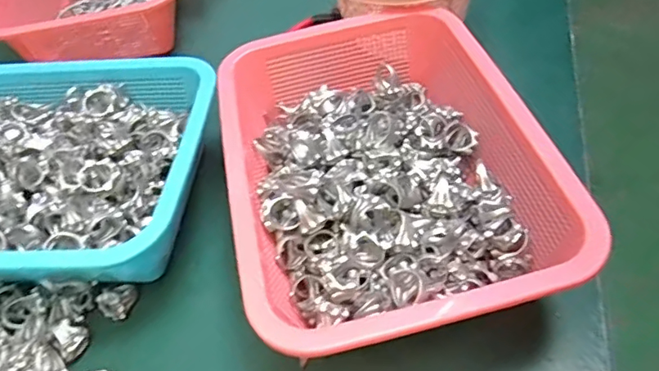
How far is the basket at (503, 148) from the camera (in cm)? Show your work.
Endpoints: (243, 310), (607, 219)
True size ≈ 25.9 cm
Apparent size = √((607 - 243)² + (310 - 219)²) = 375 px
Focal length ≈ 520 px
Distance from the camera = focal length · true size / apparent size = 520 · 25.9 / 375 = 35.9 cm
